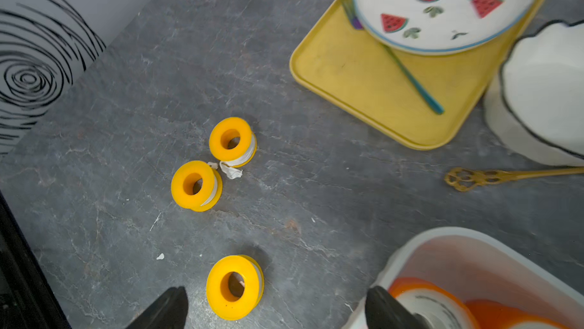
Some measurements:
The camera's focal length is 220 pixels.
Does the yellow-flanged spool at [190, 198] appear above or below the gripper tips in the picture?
In the picture, the yellow-flanged spool at [190, 198] is above the gripper tips.
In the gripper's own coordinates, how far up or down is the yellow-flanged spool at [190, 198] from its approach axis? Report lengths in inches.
Shift 2.1 in down.
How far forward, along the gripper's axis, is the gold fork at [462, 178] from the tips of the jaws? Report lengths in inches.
5.7 in.
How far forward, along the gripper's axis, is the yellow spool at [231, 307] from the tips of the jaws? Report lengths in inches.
3.1 in.
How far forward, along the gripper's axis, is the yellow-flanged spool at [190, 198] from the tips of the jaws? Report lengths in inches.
6.3 in.
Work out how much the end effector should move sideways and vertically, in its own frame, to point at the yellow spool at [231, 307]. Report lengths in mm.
It's 46 mm left and 124 mm down in the gripper's frame.
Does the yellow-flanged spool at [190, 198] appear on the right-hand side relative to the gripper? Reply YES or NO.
NO.
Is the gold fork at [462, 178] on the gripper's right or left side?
I'm going with right.
